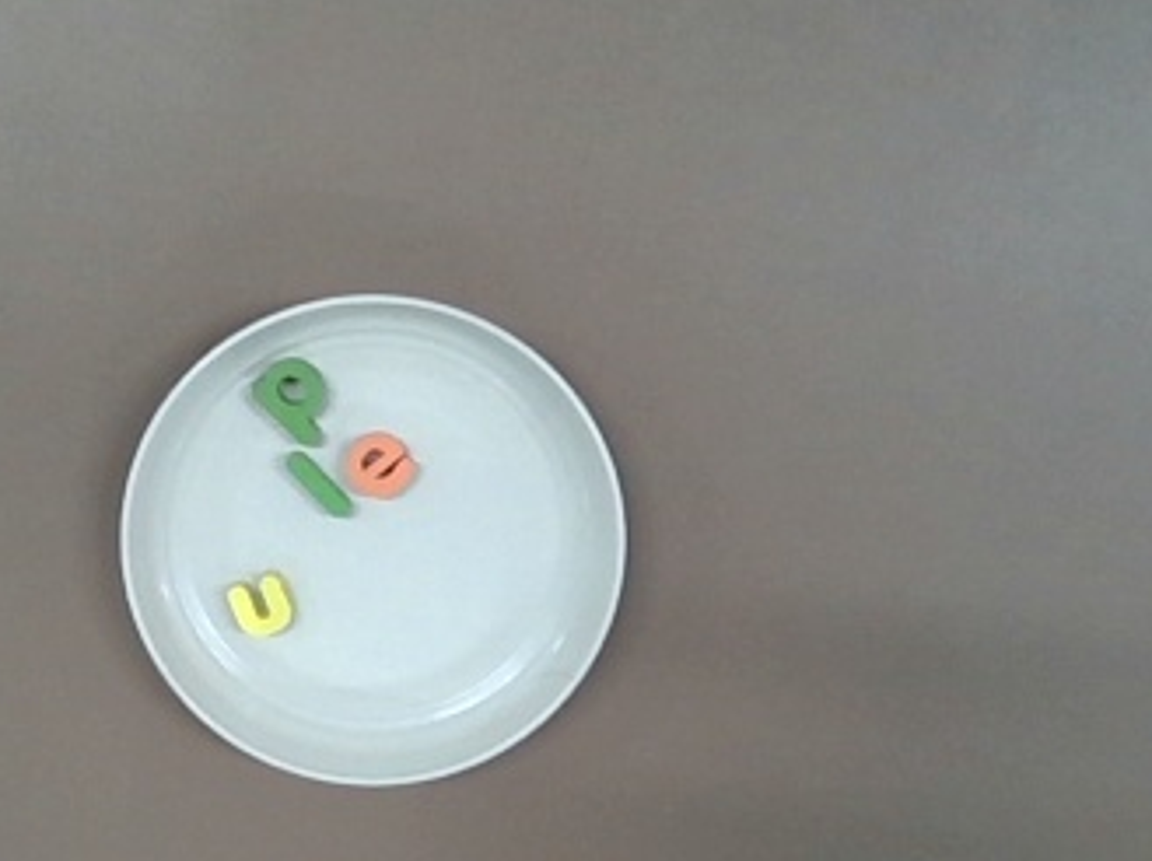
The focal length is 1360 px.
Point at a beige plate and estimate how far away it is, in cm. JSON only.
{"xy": [376, 712], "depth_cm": 56.8}
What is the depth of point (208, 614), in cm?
55.7
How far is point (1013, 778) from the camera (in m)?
0.58
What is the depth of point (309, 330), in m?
0.52
